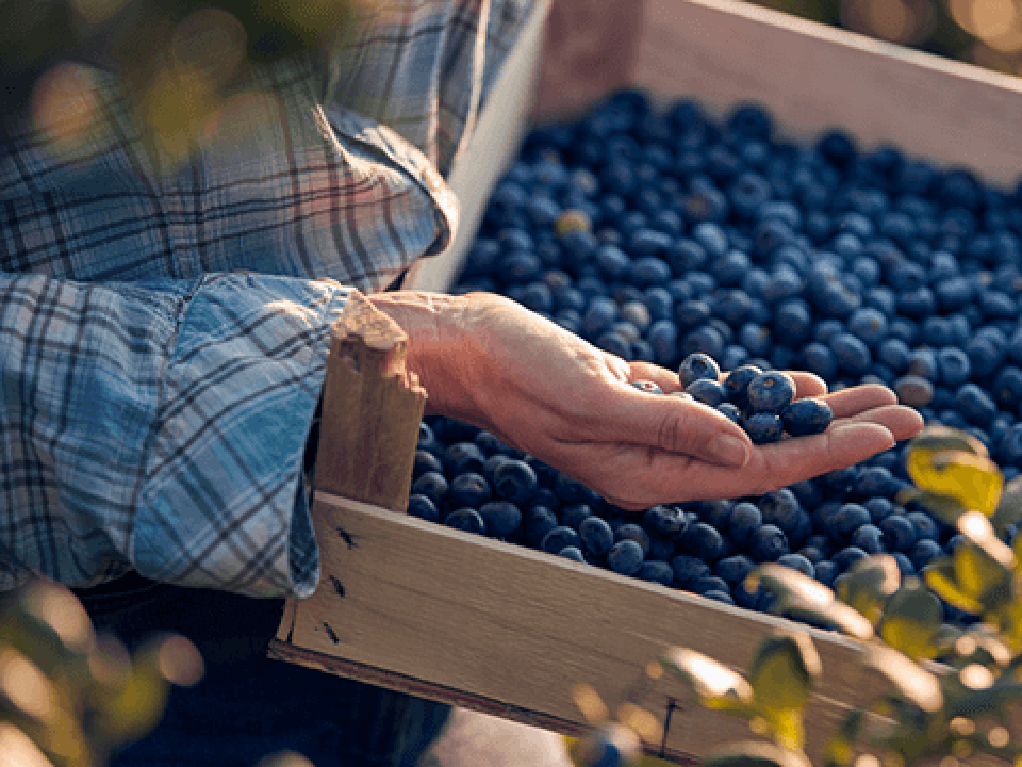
Give me the depth of the crate side panel @ (526, 625). In cm, please. Roughly is fine. Reply in plain English.
The camera is 56 centimeters from the crate side panel @ (526, 625).

